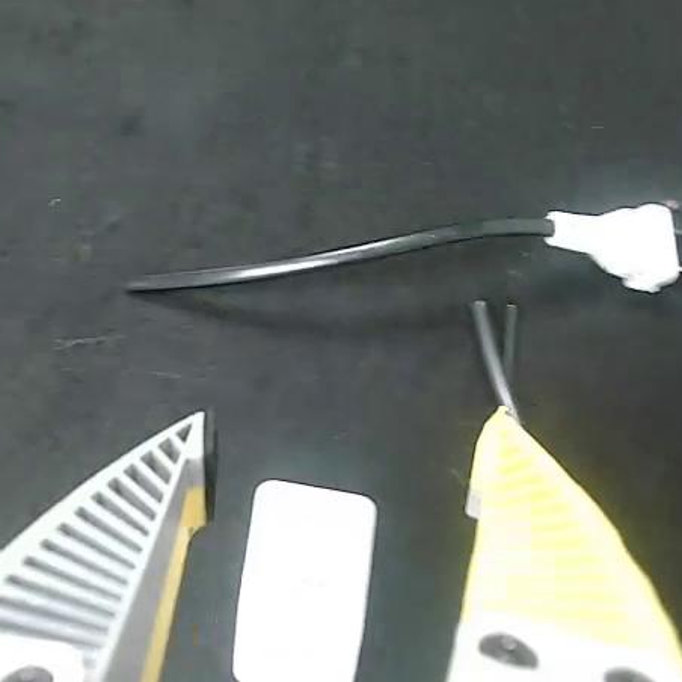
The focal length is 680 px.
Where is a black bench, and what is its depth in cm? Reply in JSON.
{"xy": [11, 153], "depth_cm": 21.7}
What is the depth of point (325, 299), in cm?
20.4
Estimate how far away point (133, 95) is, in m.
0.222
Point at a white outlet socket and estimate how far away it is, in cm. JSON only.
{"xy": [302, 583], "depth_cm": 16.5}
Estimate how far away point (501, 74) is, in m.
0.224
